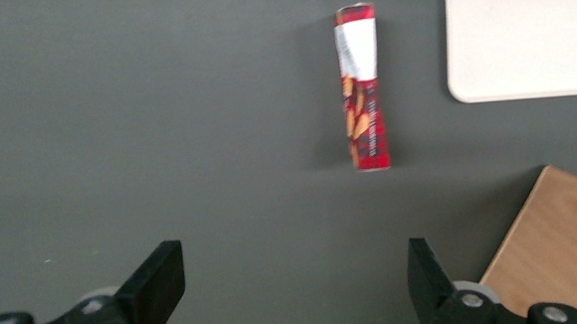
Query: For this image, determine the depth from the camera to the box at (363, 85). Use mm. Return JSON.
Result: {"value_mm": 481}
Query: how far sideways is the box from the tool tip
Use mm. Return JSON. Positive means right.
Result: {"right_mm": 67}
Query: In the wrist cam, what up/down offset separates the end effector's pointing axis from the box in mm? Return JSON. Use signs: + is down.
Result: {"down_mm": -40}
